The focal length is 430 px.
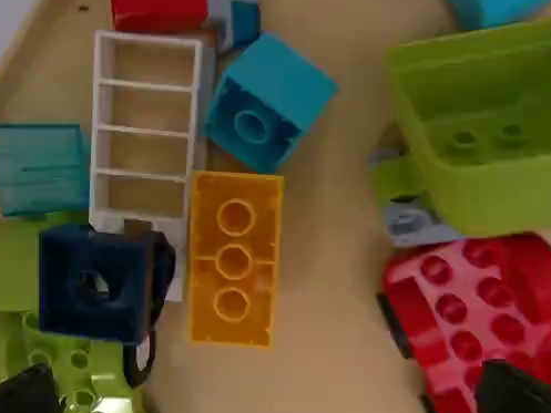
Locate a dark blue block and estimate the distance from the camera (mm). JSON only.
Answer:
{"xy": [91, 319], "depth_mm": 137}

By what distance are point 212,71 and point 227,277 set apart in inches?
3.07

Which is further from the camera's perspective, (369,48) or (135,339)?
(369,48)

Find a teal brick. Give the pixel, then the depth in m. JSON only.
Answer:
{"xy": [284, 81], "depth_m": 0.147}

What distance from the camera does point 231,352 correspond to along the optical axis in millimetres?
188

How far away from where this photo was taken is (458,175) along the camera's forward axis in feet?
0.373

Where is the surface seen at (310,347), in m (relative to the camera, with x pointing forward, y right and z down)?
(0.186, 0.015, 0.061)

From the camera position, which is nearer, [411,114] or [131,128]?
[411,114]

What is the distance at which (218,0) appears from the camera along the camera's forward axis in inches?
5.82

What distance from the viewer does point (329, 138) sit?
0.565ft

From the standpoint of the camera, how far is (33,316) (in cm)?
16.5

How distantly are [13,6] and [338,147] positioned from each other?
0.459 feet

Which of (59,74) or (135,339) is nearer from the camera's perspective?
(135,339)

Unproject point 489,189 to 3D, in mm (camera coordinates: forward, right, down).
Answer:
(114, 56, -4)

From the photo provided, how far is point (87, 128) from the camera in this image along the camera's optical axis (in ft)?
0.574

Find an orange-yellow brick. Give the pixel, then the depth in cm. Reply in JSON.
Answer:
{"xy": [234, 312], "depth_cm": 15.8}

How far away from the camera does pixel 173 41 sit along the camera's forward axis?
0.157 m

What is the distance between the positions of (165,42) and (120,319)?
0.323 feet

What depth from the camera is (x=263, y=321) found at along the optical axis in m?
0.158

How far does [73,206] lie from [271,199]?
0.077 m
